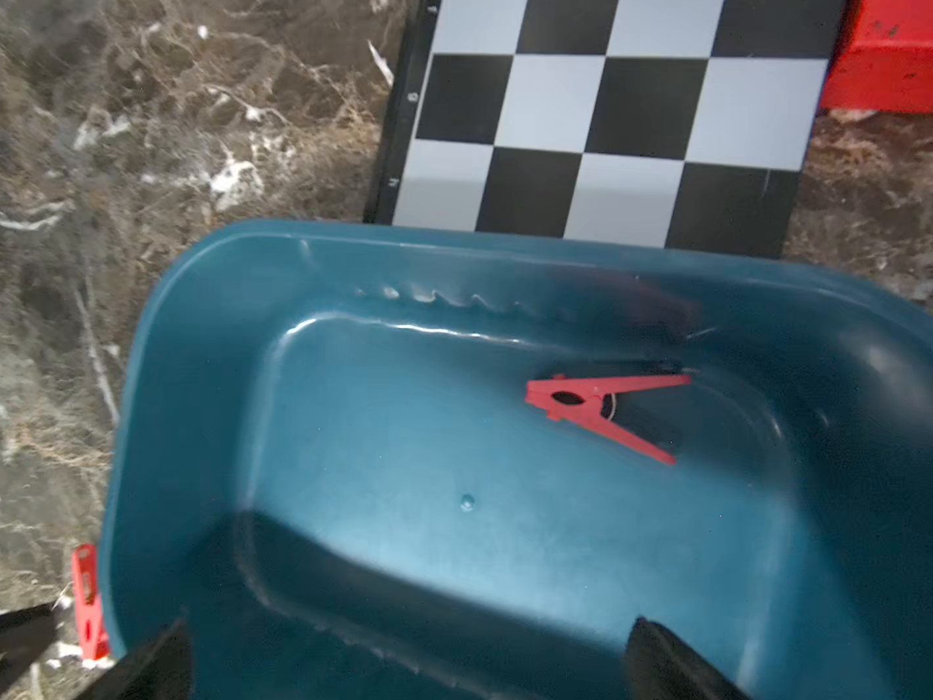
Question: How would the gripper need to translate, in its own coordinates, for its tips to touch the bin at <189, 315> in mm?
Answer: The fingertips need to go 86 mm to the left, 35 mm up and 106 mm forward.

